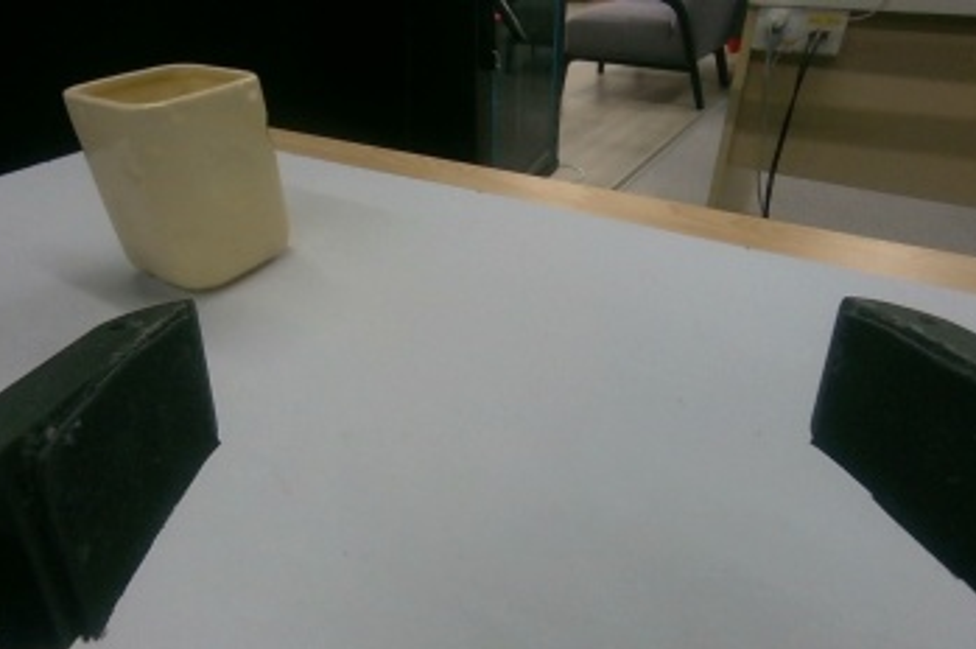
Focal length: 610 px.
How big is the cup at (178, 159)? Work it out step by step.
Physical size ≈ 13.8 cm
Edges: (156, 68), (210, 285)
Apparent size = √((210 − 156)² + (285 − 68)²) = 224 px
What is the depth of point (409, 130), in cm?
155.3
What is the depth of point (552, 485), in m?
0.236
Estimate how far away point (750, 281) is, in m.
0.359
